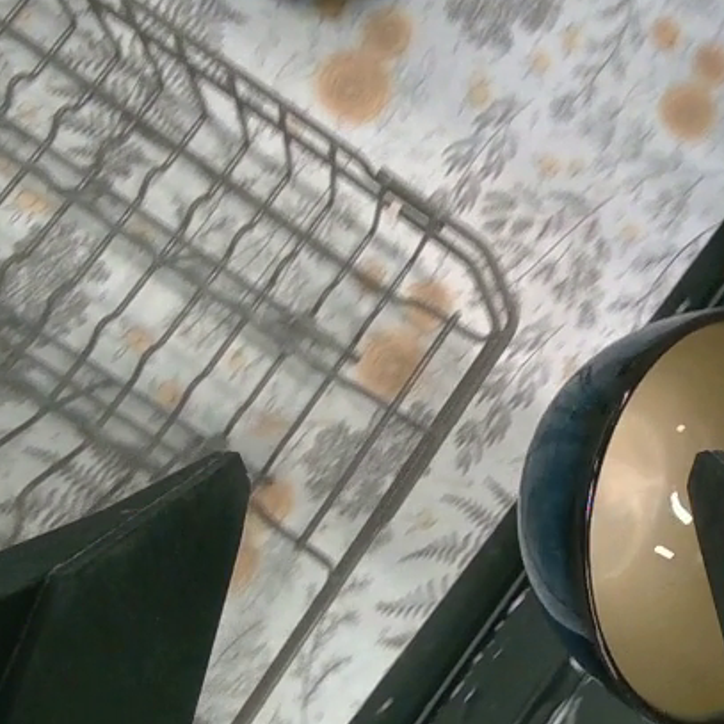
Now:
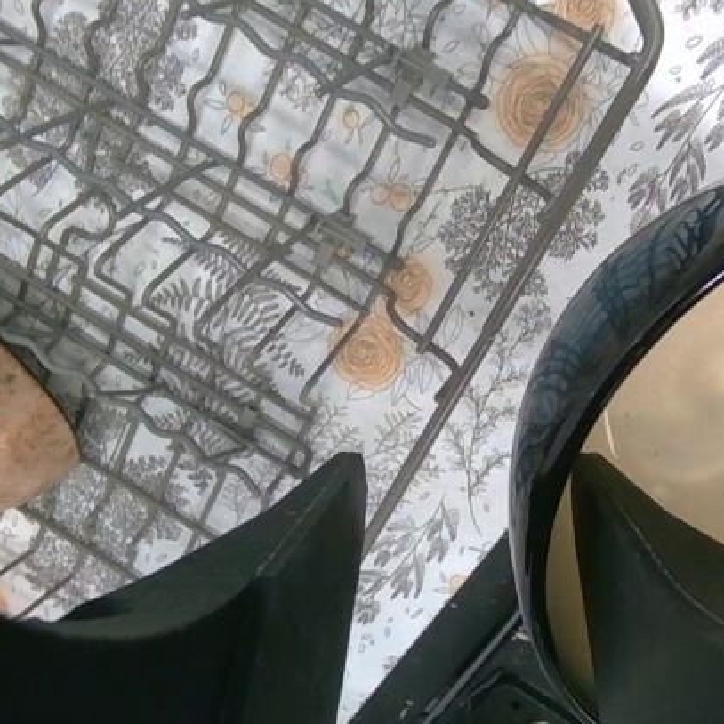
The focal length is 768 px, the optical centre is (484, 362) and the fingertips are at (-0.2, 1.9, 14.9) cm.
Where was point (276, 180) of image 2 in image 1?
[160, 404]
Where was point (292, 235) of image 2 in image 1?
[174, 455]
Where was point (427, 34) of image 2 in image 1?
[314, 306]
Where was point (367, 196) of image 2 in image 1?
[243, 424]
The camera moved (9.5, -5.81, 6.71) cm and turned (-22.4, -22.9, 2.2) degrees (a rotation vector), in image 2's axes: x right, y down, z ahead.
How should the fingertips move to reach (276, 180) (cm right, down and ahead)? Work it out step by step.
In image 1: (160, 404)
Lens distortion: small
With the camera's turn undone = (160, 404) rotated by (22.4, 22.9, -2.2) degrees = (476, 105)
Disparity in x = 476 − 276 = 200 px
Pixels from centre = 476 − 484 = -8 px
Depth = (focal length × move right − pixels from centre × move ahead) ÷ disparity = (768 × 9.5 − (-8) × 6.71) ÷ 200 = (7296 − (-53.68)) ÷ 200 = 7349.68 ÷ 200 = 36.7 cm
Right of the camera = (x − centre x) × depth ÷ focal length = (276 − 484) × 36.7 ÷ 768 = -9.9 cm
Down from the camera = (y − centre y) × depth ÷ focal length = (180 − 362) × 36.7 ÷ 768 = -8.7 cm
From the fingertips = (right, down, depth) − fingertips = (-9.9, -8.7, 36.7) − (-0.2, 1.9, 14.9) = (-9.7, -10.6, 21.8) cm
Between the fingers? no
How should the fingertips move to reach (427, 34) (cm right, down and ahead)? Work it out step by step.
In image 1: (314, 306)
Lens distortion: small
With the camera's turn undone = (314, 306) rotated by (22.4, 22.9, -2.2) degrees = (619, -23)
Disparity in x = 619 − 427 = 192 px
Pixels from centre = 619 − 484 = 135 px
Depth = (focal length × move right − pixels from centre × move ahead) ÷ disparity = (768 × 9.5 − 135 × 6.71) ÷ 192 = (7296 − 905.85) ÷ 192 = 6390.15 ÷ 192 = 33.3 cm
Right of the camera = (x − centre x) × depth ÷ focal length = (427 − 484) × 33.3 ÷ 768 = -2.5 cm
Down from the camera = (y − centre y) × depth ÷ focal length = (34 − 362) × 33.3 ÷ 768 = -14.2 cm
From the fingertips = (right, down, depth) − fingertips = (-2.5, -14.2, 33.3) − (-0.2, 1.9, 14.9) = (-2.3, -16.1, 18.4) cm
Between the fingers? no
